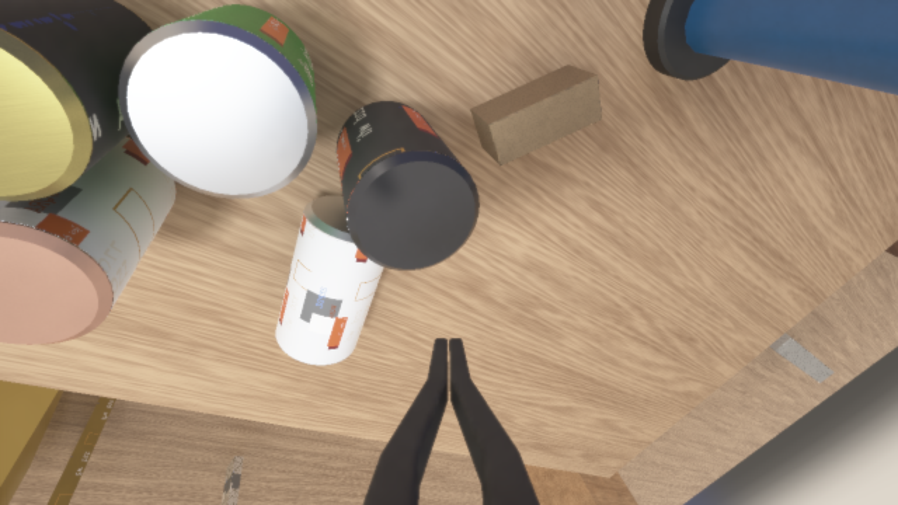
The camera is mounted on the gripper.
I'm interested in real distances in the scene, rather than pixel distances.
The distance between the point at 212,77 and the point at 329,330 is 19.0 cm.
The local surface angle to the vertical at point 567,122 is 90°.
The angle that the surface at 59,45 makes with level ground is 90°.
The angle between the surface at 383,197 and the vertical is 90°.
